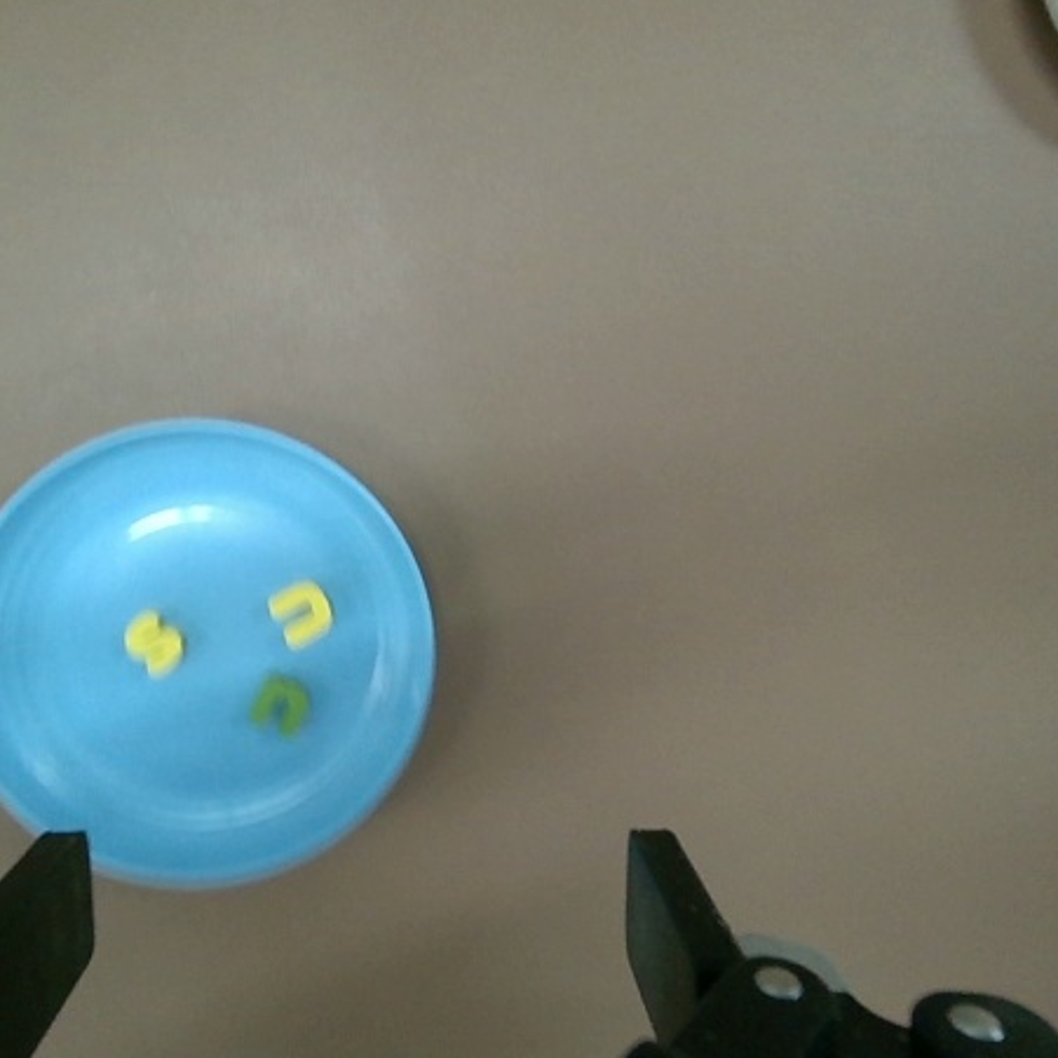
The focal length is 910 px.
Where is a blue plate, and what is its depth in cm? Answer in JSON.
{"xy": [191, 641], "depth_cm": 39.5}
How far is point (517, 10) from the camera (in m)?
0.40
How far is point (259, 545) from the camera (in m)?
0.40
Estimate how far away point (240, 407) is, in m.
0.40
